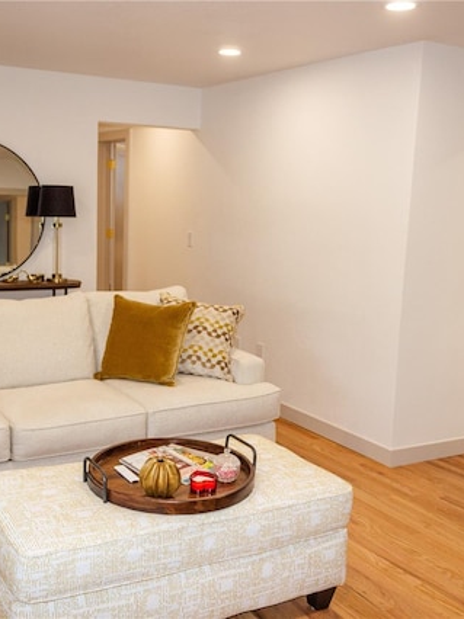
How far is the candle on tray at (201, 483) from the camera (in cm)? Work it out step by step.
Edge pixels: (189, 484), (217, 484)
Actual size ~ 9.1 cm
Size in the image = 217 - 189 = 28 px
Focal length ~ 710 px
Distance from the camera = focal length * actual size / size in the image = 710 * 9.1 / 28 = 230.8 cm
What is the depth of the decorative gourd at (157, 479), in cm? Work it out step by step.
Edge pixels: (160, 455), (160, 499)
Actual size ~ 13.8 cm
Size in the image = 499 - 455 = 44 px
Distance from the camera = focal length * actual size / size in the image = 710 * 13.8 / 44 = 222.7 cm
